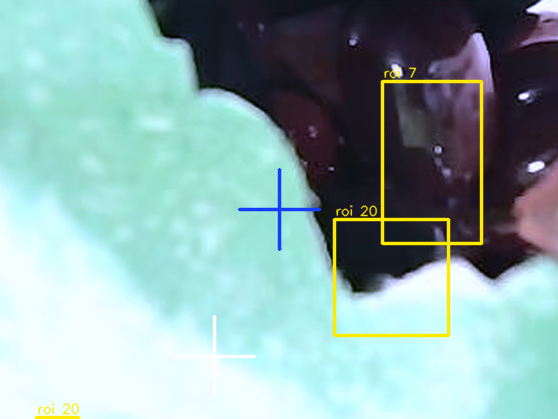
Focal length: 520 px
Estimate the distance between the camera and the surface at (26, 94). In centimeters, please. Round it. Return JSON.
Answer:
{"value_cm": 5}
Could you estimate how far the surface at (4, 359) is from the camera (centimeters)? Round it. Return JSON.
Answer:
{"value_cm": 6}
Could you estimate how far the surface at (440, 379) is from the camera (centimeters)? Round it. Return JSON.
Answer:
{"value_cm": 6}
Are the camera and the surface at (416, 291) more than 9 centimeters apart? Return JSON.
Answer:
{"value": false}
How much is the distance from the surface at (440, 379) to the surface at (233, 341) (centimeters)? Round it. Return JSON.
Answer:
{"value_cm": 2}
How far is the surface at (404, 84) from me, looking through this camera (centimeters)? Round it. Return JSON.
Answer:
{"value_cm": 7}
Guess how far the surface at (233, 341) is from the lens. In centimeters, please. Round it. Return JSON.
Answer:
{"value_cm": 6}
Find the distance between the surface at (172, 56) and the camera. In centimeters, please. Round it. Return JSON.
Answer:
{"value_cm": 5}
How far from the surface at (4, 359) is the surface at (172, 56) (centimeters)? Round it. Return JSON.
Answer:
{"value_cm": 4}
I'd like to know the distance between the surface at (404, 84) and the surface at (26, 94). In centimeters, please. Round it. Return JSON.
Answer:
{"value_cm": 5}
